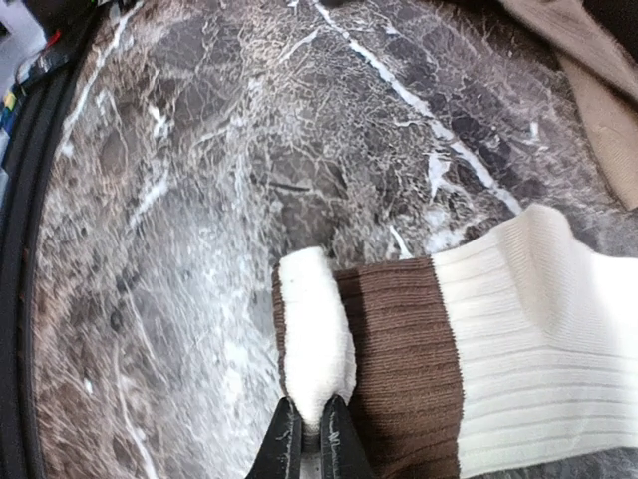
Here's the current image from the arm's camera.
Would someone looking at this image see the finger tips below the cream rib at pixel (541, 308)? Yes.
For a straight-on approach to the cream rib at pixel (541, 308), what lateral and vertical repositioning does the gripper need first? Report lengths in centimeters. Right by 7.8 cm, up by 2.5 cm.
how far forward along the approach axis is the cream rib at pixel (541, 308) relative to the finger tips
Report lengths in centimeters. 1.5 cm.
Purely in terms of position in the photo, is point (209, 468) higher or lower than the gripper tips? Lower.
